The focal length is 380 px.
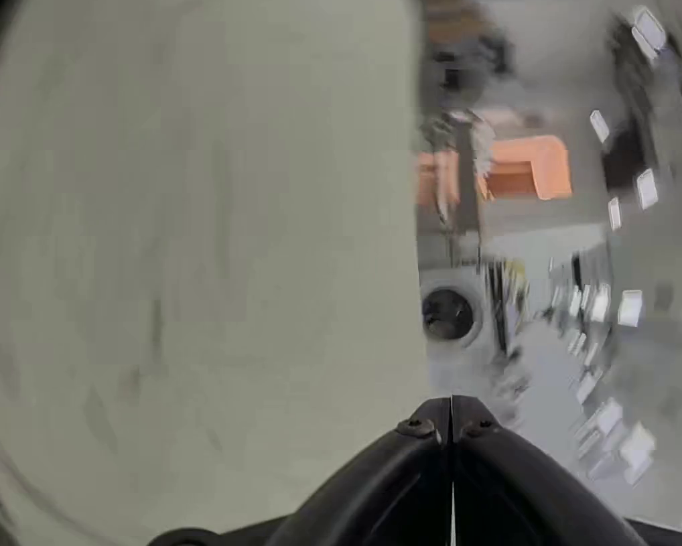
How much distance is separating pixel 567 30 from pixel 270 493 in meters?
6.94

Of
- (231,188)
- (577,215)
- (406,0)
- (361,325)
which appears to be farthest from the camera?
(577,215)

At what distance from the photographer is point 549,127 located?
638.1 centimetres

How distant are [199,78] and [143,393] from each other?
0.28 metres

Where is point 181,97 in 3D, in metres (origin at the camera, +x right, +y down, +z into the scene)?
(-0.154, -0.149, 0.310)

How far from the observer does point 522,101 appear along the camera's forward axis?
6.00 metres

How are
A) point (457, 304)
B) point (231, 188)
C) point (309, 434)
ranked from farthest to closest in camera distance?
point (457, 304) > point (309, 434) > point (231, 188)

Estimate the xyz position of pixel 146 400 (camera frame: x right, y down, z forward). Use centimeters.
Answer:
(-16.4, 10.3, 28.4)

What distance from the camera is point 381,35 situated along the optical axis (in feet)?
2.70

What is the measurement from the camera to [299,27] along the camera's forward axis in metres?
0.47

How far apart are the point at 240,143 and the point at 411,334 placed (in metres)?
0.79

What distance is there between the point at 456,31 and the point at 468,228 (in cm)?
450.5

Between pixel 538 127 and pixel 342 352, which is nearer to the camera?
pixel 342 352

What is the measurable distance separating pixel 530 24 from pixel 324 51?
6223 millimetres

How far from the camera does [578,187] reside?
6.19 meters

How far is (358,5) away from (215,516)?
0.85m

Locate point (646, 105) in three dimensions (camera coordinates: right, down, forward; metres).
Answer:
(5.035, -2.884, 4.536)

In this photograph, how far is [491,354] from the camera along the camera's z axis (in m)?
2.19

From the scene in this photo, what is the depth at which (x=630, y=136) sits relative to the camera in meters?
4.74

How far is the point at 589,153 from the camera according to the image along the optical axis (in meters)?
6.09

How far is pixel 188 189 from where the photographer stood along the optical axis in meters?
0.33

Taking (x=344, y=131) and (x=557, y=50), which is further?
(x=557, y=50)

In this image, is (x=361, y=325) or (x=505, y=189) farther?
(x=505, y=189)
